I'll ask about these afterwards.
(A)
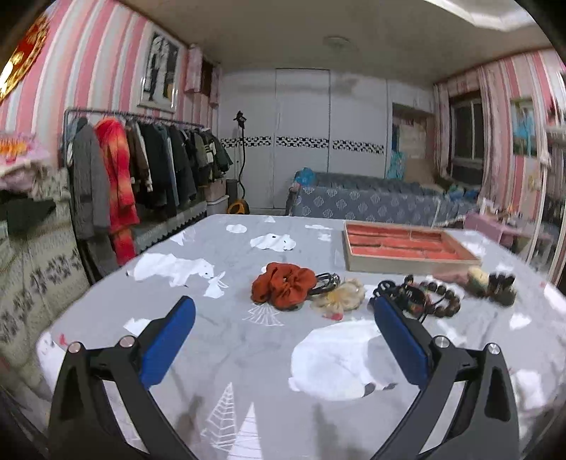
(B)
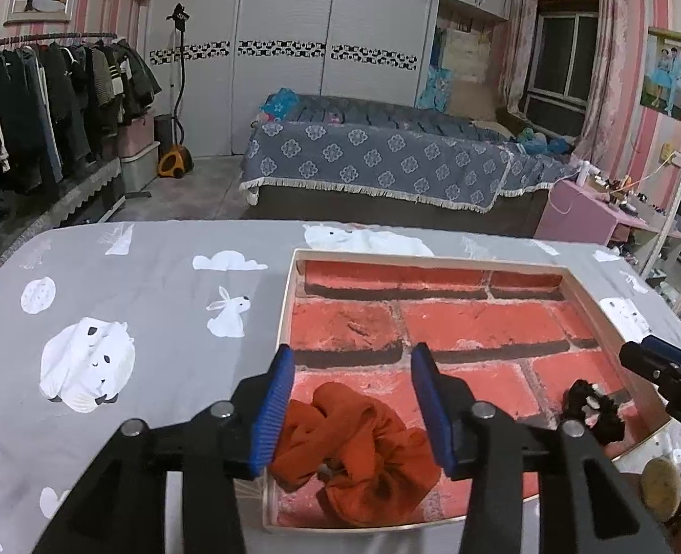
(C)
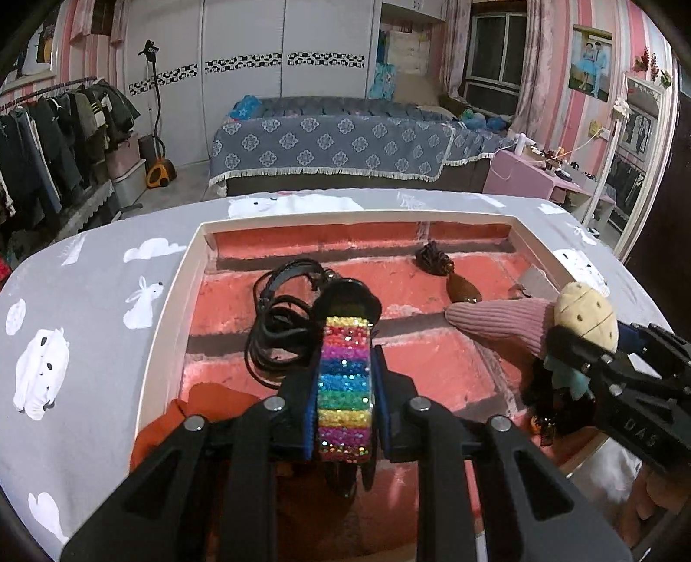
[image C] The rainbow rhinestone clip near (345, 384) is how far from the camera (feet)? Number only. 0.3
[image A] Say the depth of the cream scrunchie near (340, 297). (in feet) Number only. 1.0
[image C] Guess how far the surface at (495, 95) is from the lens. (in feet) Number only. 6.9
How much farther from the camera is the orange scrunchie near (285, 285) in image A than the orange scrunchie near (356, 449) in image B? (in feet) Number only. 0.6
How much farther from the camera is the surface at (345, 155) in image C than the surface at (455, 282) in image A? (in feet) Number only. 3.0
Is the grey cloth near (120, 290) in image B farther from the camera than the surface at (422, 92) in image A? No.
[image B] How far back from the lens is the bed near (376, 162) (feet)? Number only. 4.4
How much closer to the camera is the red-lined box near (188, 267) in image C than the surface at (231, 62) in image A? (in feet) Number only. 8.9
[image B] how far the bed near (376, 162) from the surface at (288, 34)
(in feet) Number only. 7.5
